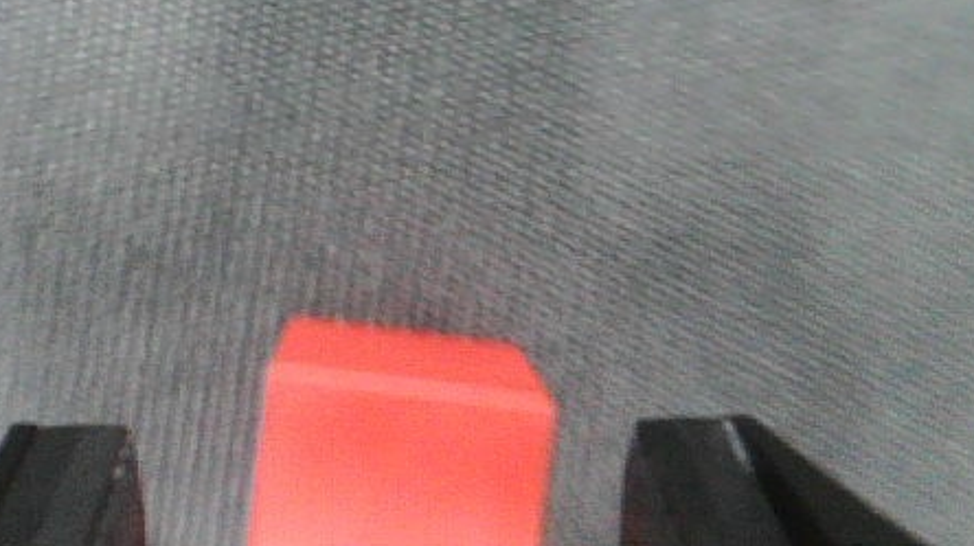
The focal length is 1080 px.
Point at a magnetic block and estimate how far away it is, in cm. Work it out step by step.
Position in the image: (402, 472)
Edge pixels: (255, 486), (543, 520)
Span in pixels = sqrt((543 - 255)^2 + (520 - 486)^2) = 290 px
True span ≈ 3.4 cm
Distance = focal length * true span / span in pixels = 1080 * 3.4 / 290 = 12.7 cm
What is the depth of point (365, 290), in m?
0.16
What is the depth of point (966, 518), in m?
0.16
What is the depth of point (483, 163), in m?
0.16
